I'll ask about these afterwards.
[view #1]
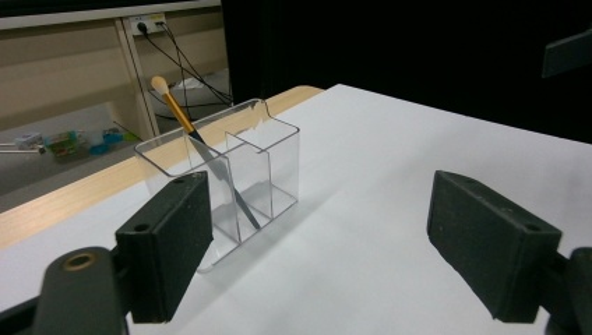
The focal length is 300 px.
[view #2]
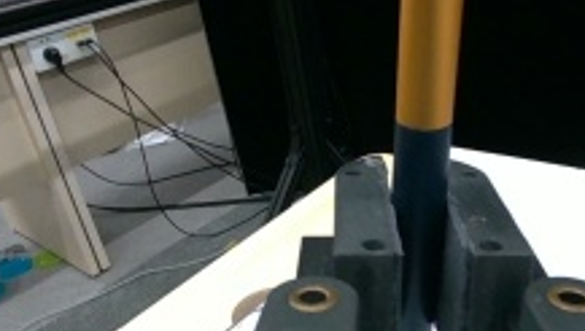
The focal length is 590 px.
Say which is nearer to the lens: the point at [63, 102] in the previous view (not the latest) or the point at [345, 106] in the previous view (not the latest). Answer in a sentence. Of the point at [63, 102] in the previous view (not the latest) and the point at [345, 106] in the previous view (not the latest), the camera is closer to the point at [345, 106] in the previous view (not the latest).
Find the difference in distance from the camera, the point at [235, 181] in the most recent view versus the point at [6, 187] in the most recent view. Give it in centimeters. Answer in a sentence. The additional distance from the camera to the point at [235, 181] in the most recent view, beyond the point at [6, 187] in the most recent view, is 60.9 cm.
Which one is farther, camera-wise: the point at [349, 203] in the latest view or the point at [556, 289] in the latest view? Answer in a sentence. Of the point at [349, 203] in the latest view and the point at [556, 289] in the latest view, the camera is farther from the point at [349, 203] in the latest view.
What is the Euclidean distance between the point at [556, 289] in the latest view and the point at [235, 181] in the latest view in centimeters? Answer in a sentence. distance from the point at [556, 289] in the latest view to the point at [235, 181] in the latest view is roughly 204.6 cm
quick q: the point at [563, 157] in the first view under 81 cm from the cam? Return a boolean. True
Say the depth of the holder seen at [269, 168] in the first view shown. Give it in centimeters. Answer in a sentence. Seen from the camera, the holder seen at [269, 168] in the first view shown lies at a depth of 26.6 cm.
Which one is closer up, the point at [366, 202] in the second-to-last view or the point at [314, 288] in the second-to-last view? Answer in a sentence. In the depth comparison of the point at [366, 202] in the second-to-last view and the point at [314, 288] in the second-to-last view, the closer one is the point at [314, 288] in the second-to-last view.
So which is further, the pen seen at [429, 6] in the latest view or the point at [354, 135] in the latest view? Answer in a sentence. Of the two, the pen seen at [429, 6] in the latest view and the point at [354, 135] in the latest view, the farther is the point at [354, 135] in the latest view.
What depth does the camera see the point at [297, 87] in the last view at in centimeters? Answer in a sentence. Seen from the camera, the point at [297, 87] in the last view lies at a depth of 141.0 cm.
